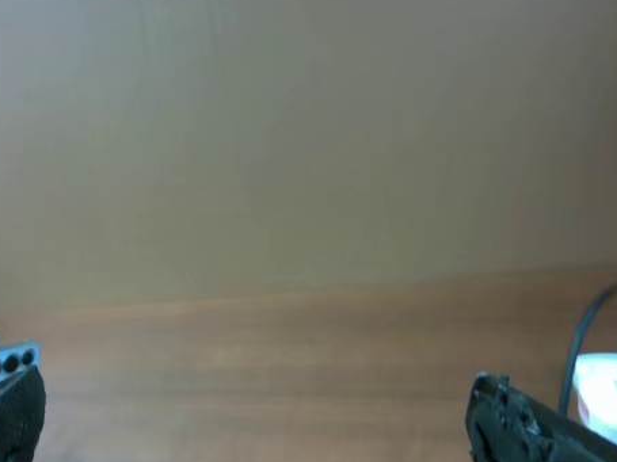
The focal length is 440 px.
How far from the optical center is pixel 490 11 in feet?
1.669

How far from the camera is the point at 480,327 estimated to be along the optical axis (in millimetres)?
521

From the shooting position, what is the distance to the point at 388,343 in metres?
0.522

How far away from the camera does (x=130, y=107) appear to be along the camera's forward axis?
612mm

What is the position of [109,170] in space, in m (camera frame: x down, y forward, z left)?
(-0.095, 0.656, 0.312)

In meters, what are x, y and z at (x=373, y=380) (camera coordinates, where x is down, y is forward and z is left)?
(0.156, 0.468, -0.066)

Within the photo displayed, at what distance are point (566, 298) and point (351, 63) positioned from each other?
37.6 cm

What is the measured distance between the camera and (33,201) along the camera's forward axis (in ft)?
2.302

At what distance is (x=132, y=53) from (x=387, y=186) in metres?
0.393

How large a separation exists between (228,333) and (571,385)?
39.1 cm

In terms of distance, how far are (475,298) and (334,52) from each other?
0.355 m

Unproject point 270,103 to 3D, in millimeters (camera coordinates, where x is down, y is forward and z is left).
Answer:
(-169, 581, 52)

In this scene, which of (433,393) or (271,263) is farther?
(271,263)

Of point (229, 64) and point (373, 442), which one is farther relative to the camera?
point (229, 64)

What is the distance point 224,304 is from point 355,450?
35.7cm

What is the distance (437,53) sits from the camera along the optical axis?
1.745ft

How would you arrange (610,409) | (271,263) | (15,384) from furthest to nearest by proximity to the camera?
1. (271,263)
2. (610,409)
3. (15,384)

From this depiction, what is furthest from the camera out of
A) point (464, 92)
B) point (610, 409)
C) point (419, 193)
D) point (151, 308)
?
point (151, 308)

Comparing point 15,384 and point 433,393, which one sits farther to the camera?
point 433,393

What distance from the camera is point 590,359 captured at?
16.25 inches

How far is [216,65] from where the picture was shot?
0.573 meters

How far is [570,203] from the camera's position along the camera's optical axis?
0.576 meters

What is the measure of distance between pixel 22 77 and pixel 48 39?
7.8 centimetres
